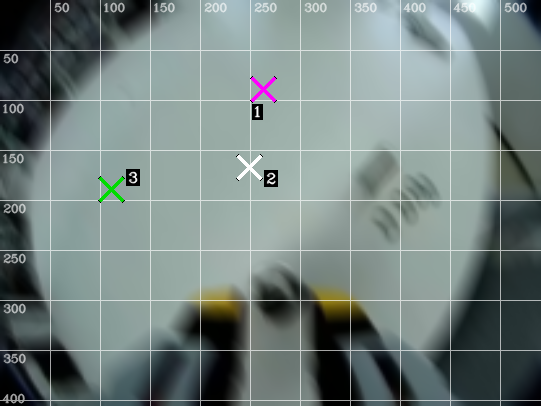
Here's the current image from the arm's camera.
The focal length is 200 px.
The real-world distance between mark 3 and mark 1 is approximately 24.2cm.
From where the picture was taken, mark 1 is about 22.6cm away.
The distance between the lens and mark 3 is 21.0cm.
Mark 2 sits 19.7cm from the camera.
